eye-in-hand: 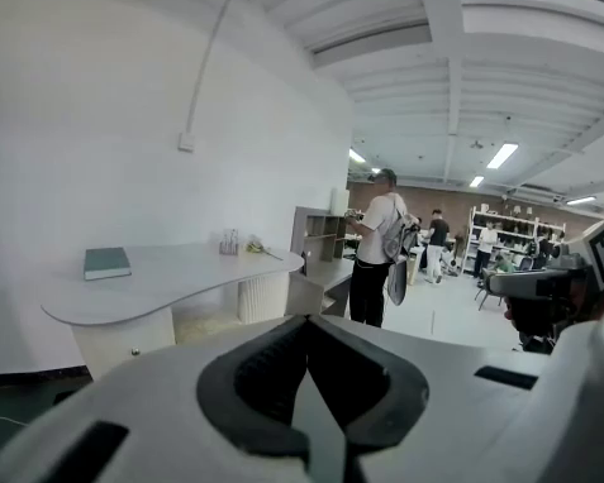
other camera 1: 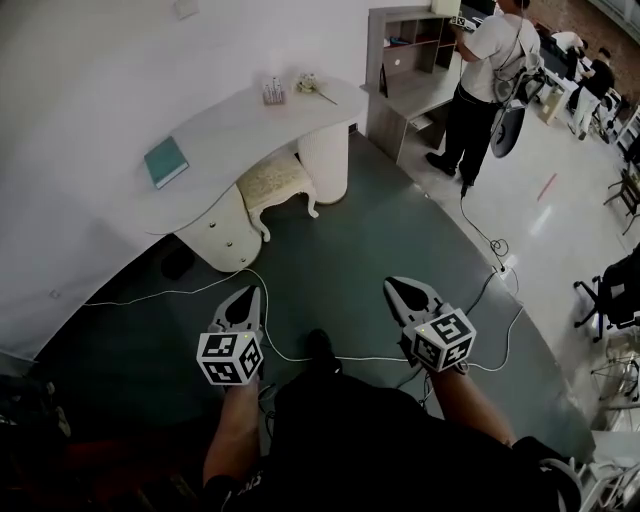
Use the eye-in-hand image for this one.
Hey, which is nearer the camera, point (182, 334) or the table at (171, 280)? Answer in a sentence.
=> When point (182, 334) and the table at (171, 280) are compared by distance to the camera, the closer is the table at (171, 280).
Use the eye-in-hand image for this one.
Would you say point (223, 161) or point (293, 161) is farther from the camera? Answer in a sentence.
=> Comparing point (223, 161) with point (293, 161), the object at greater depth is point (293, 161).
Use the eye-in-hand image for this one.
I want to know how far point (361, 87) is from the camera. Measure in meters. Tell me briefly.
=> The z-distance from the camera to point (361, 87) is 1.87m.
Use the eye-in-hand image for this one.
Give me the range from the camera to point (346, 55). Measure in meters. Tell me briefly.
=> Point (346, 55) lies at roughly 1.22m from the camera.
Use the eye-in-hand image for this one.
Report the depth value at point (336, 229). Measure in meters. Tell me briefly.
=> The depth of point (336, 229) is 2.25m.
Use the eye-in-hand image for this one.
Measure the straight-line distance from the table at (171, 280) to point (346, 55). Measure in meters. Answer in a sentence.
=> As the crow flies, the table at (171, 280) to point (346, 55) is 2.09m.
